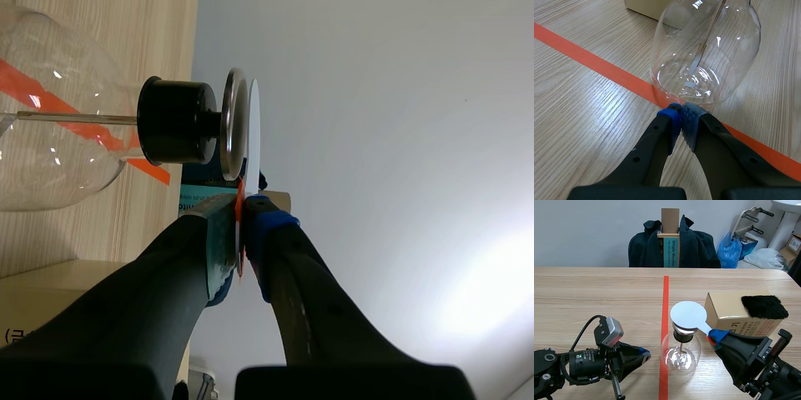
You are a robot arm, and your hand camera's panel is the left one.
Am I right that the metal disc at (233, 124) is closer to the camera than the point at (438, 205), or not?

yes

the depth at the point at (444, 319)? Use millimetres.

1532 millimetres

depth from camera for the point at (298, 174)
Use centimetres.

111.7 centimetres

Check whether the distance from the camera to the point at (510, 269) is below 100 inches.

yes

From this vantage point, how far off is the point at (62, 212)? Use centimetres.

27.5 centimetres

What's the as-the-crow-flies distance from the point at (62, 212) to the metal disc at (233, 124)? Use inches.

8.5 inches

